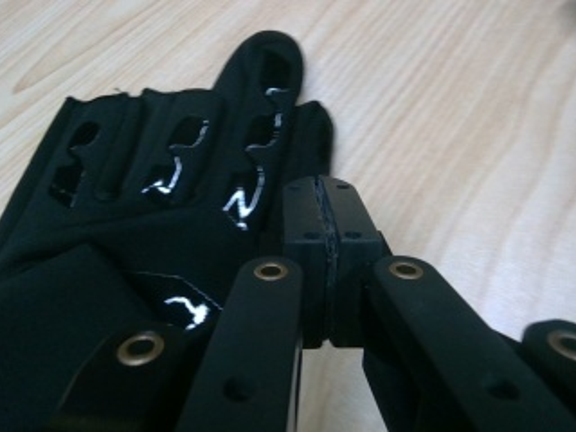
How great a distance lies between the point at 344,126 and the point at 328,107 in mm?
11

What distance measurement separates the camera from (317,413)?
0.11 metres

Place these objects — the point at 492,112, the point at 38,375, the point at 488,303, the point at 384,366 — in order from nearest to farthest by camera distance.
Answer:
the point at 384,366, the point at 38,375, the point at 488,303, the point at 492,112

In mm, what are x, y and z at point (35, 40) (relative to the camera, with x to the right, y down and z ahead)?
(-108, -75, 166)

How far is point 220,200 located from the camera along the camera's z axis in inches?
4.59

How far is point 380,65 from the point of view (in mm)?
157

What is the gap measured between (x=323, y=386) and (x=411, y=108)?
104 mm

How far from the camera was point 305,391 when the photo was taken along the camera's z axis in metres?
0.11

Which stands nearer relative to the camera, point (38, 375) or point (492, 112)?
point (38, 375)

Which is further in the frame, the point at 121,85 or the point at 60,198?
the point at 121,85

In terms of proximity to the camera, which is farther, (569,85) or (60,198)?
(569,85)

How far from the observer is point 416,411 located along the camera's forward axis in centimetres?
5.9

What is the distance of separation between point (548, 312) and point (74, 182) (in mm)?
155

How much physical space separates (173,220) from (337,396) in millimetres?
70

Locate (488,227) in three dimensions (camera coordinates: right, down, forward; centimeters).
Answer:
(6.8, 0.4, 13.1)

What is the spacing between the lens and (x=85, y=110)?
15.2cm

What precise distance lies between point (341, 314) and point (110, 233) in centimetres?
7.0

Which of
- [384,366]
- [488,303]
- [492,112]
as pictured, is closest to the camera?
[384,366]

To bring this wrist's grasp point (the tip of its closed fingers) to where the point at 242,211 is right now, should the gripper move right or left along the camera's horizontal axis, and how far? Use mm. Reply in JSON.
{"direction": "left", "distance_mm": 23}

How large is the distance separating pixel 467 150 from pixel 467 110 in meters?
0.02

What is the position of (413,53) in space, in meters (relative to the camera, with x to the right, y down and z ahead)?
(0.051, -0.066, 0.159)

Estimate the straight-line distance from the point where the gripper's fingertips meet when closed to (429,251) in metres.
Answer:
0.04

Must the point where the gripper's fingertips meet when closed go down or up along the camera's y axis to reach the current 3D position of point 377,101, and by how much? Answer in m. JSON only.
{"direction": "up", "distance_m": 0.046}

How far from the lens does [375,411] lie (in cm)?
11.2

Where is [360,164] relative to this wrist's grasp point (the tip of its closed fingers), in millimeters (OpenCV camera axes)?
(16, -20, 29)

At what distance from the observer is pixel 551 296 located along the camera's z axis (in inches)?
4.83

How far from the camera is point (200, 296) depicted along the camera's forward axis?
10.5 cm
